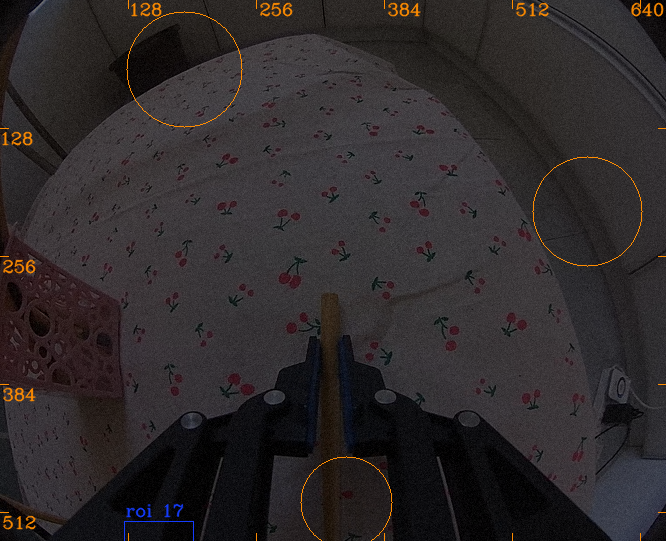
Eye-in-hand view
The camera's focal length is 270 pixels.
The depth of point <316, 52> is 23.8 cm.
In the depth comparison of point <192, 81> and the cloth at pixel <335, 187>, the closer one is the cloth at pixel <335, 187>.
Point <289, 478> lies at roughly 10.1 cm from the camera.
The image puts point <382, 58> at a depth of 72.6 cm.
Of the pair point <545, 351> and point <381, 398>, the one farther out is point <545, 351>.
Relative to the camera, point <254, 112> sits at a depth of 19.1 cm.
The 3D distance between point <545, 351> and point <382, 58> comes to 101.2 cm.
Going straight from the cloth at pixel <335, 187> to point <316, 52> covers 22.0 cm.
